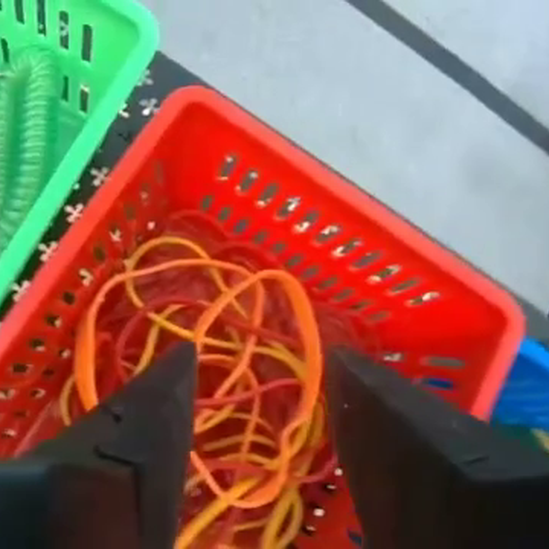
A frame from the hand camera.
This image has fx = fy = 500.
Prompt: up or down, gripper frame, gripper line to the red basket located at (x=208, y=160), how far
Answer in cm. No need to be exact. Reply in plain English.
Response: Should be 4 centimeters up.

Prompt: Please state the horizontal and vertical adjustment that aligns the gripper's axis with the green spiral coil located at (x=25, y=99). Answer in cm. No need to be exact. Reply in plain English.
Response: 7 centimeters to the left and 5 centimeters up, then it's aligned.

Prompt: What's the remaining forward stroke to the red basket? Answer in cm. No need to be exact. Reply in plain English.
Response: Roughly 5 centimeters.

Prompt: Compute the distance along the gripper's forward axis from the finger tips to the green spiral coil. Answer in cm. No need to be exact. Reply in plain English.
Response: 6 centimeters.

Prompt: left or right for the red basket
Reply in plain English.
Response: I'm going with left.

